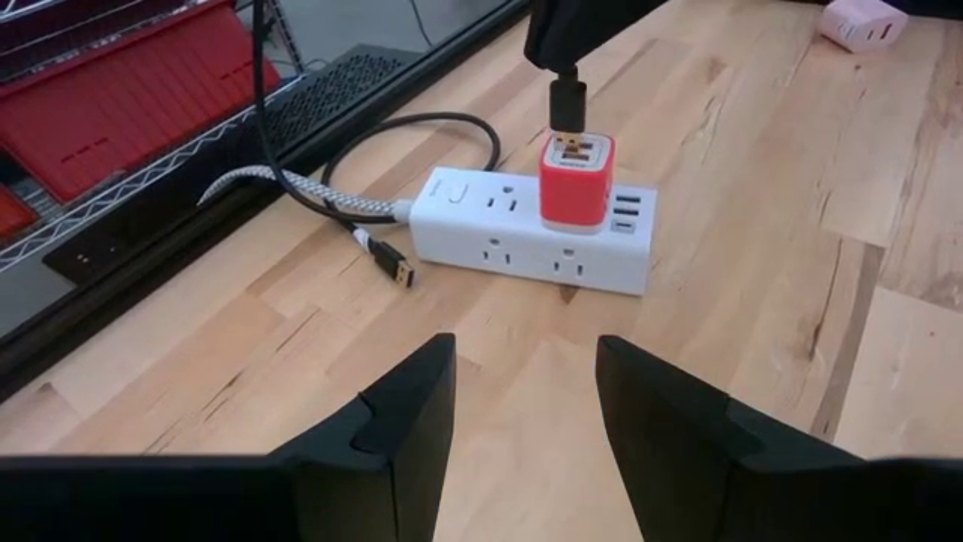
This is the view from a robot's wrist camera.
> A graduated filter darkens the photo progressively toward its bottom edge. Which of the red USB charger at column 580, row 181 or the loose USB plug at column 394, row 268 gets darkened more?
the loose USB plug
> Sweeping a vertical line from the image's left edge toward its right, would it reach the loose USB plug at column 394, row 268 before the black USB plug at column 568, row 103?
yes
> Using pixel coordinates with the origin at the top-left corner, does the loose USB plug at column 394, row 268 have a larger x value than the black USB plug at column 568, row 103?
no
